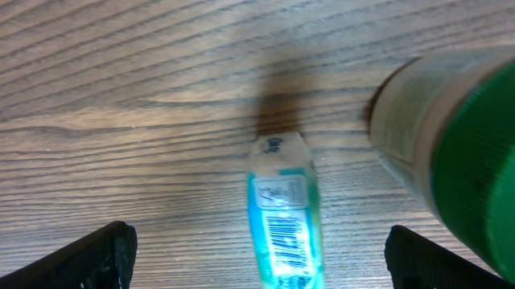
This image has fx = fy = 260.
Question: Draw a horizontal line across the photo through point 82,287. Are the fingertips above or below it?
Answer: The fingertips appear above point 82,287 in the photo.

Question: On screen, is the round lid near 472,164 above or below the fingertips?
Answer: The round lid near 472,164 appears above the fingertips in the frame.

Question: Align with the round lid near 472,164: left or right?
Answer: Easy: right.

